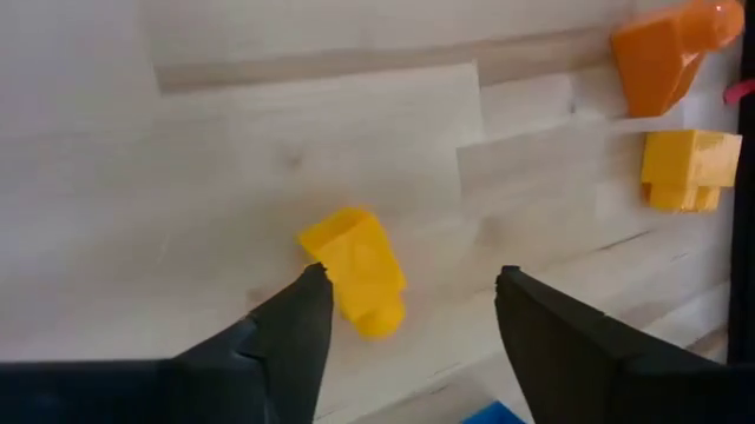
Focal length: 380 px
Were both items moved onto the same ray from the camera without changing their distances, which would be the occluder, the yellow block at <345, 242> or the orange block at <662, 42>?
the yellow block
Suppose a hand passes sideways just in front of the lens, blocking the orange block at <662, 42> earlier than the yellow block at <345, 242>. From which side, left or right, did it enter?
right
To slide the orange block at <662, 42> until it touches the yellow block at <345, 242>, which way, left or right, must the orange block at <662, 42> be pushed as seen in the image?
left
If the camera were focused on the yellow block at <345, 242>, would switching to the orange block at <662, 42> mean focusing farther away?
yes
